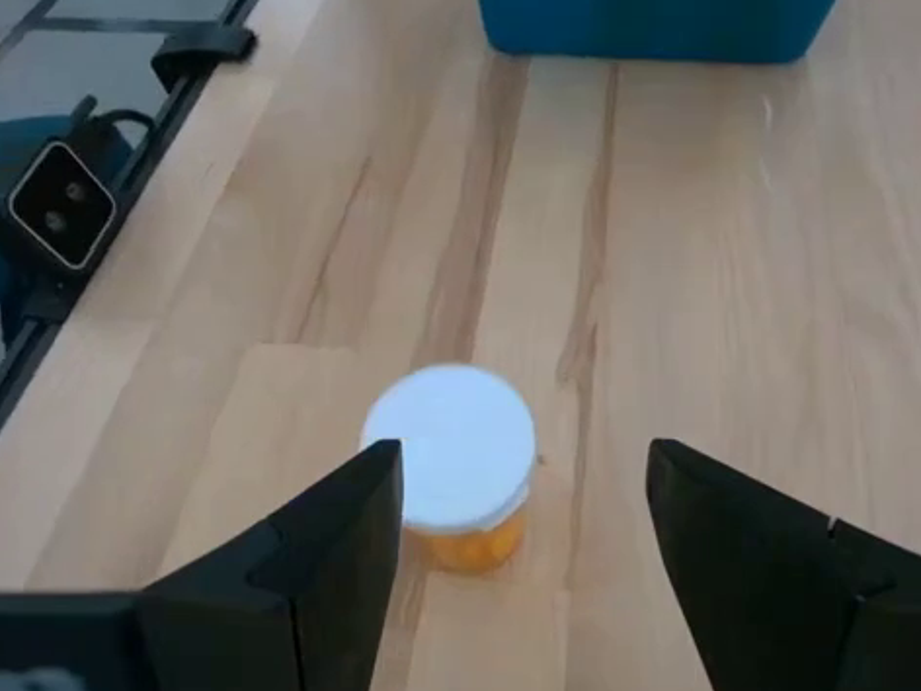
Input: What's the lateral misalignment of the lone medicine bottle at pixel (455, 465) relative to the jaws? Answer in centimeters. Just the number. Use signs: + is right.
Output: -1.3
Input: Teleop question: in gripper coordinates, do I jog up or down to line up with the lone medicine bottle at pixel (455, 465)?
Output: down
